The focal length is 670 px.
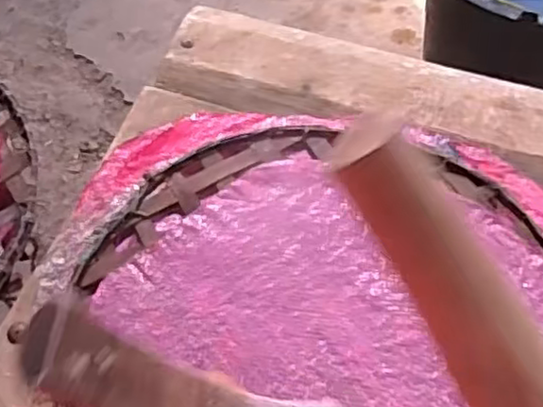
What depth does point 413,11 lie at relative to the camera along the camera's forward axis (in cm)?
124.7

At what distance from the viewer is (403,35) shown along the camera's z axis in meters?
1.217

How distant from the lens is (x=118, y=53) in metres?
1.170

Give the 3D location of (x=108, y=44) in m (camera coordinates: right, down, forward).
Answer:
(-0.302, -0.292, 1.183)

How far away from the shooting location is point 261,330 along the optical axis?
539 mm

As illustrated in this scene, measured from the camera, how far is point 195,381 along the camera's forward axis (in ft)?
0.776

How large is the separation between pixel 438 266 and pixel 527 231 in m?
0.467

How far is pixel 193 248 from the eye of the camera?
1.858 feet

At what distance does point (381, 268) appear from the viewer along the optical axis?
580mm

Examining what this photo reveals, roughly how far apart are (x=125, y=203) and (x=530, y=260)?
1.098 feet

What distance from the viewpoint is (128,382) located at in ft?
0.690

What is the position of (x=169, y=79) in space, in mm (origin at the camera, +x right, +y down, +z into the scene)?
(-111, -133, 704)

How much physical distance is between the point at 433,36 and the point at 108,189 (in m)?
0.667

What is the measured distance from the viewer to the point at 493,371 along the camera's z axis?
179 mm

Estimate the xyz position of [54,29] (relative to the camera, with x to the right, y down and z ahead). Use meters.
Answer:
(-0.412, -0.328, 1.199)

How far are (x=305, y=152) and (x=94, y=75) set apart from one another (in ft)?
2.082

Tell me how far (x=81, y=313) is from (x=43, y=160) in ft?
2.912
